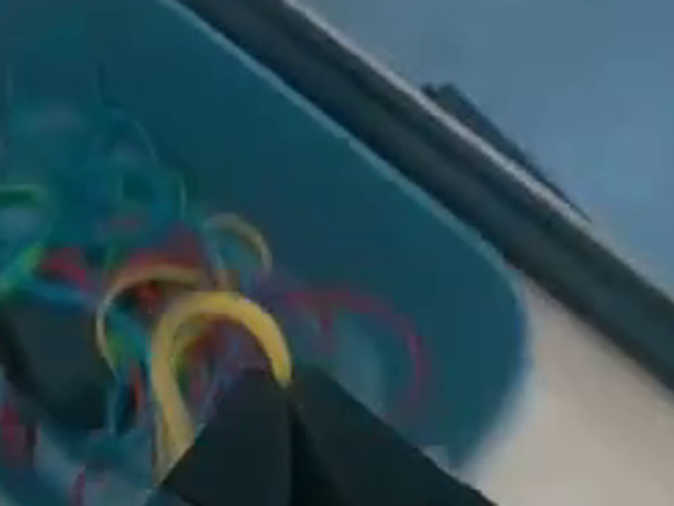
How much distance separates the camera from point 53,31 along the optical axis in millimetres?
295

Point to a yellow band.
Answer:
[202, 345]

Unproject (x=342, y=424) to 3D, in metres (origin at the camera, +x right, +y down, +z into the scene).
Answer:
(0.000, 0.017, 0.089)

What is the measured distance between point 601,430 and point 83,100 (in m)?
0.22

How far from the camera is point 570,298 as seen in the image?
347mm

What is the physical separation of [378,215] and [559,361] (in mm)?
103

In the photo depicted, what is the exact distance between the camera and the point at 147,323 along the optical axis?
0.29 meters

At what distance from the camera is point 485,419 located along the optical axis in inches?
9.70

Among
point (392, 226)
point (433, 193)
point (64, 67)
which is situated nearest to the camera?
point (392, 226)

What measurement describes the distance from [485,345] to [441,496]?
19.2 cm

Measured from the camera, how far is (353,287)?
31.6 centimetres

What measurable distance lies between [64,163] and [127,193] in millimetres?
26

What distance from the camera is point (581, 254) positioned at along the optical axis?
1.126ft

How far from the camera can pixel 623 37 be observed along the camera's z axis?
4.094 feet

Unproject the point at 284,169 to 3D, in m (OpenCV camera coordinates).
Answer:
(-0.018, -0.027, 0.293)

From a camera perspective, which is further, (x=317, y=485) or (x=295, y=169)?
(x=295, y=169)

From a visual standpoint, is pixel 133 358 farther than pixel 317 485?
Yes

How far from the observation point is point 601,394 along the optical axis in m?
0.34
